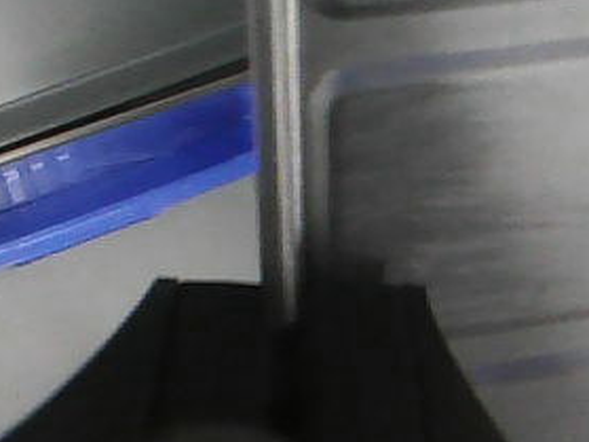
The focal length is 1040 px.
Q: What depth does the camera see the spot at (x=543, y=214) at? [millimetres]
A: 137 millimetres
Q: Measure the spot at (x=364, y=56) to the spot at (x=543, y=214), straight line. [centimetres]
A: 3.5 centimetres
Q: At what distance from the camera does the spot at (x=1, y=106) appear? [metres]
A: 0.271 metres
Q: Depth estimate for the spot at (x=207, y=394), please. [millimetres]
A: 93 millimetres
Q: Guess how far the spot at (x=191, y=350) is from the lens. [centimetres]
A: 9.9 centimetres
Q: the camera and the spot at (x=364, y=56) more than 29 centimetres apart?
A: No
